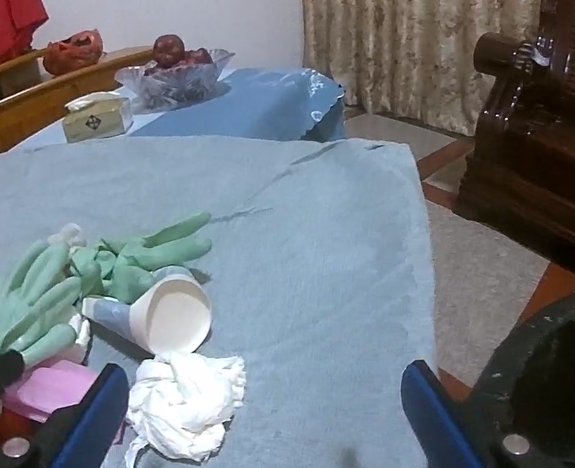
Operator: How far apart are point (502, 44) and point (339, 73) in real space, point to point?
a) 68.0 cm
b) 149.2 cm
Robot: b
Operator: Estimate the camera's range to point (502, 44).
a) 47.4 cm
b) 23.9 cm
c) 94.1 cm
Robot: c
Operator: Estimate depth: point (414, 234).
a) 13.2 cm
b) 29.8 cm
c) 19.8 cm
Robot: b
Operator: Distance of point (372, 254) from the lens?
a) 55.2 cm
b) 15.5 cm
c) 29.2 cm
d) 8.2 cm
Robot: c
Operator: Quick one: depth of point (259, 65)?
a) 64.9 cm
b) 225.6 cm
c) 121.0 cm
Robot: b
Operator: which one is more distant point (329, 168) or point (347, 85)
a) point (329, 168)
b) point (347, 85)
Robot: b
